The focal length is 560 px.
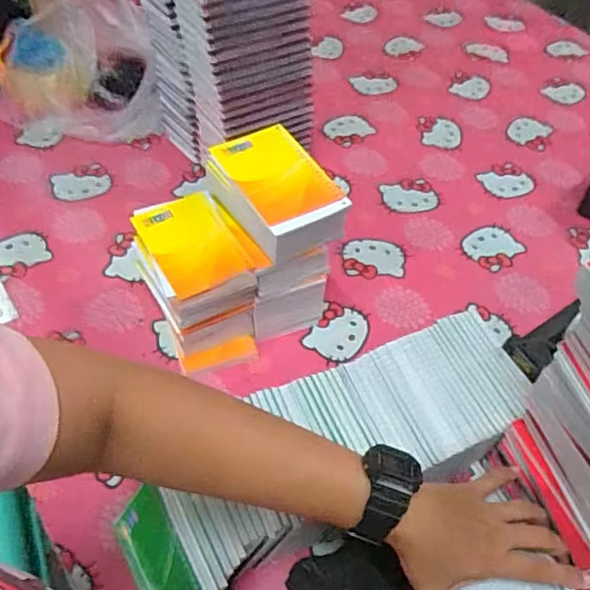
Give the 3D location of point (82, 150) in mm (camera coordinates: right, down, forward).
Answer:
(-302, -199, 882)

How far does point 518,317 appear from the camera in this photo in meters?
0.67

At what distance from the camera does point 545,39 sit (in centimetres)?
114.3

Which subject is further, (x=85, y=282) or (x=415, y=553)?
(x=85, y=282)

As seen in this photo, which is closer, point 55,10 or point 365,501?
point 365,501

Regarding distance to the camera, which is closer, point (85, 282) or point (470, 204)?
point (85, 282)

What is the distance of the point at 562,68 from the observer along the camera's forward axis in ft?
3.45

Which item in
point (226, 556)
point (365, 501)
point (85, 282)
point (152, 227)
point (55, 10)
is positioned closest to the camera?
point (365, 501)

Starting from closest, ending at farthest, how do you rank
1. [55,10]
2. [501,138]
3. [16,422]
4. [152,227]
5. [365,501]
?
[16,422], [365,501], [152,227], [501,138], [55,10]

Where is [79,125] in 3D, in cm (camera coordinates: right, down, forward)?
(-31.2, -23.9, 90.7)

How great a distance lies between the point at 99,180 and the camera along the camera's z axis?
2.753 ft

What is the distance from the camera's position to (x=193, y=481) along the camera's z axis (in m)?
0.34

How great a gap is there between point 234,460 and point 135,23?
2.944ft

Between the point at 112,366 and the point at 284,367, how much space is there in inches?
12.17

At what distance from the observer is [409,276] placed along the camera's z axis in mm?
708

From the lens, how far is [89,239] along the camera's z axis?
0.76 m

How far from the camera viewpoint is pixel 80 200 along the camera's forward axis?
80.7 centimetres

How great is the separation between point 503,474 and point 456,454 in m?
0.04

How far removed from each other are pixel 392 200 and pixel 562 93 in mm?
439

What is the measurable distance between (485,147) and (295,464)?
0.70 m

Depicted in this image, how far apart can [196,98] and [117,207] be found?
17.5 centimetres

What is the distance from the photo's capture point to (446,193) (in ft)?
2.71

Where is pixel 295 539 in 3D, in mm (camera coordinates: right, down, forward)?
(0, 220, 476)
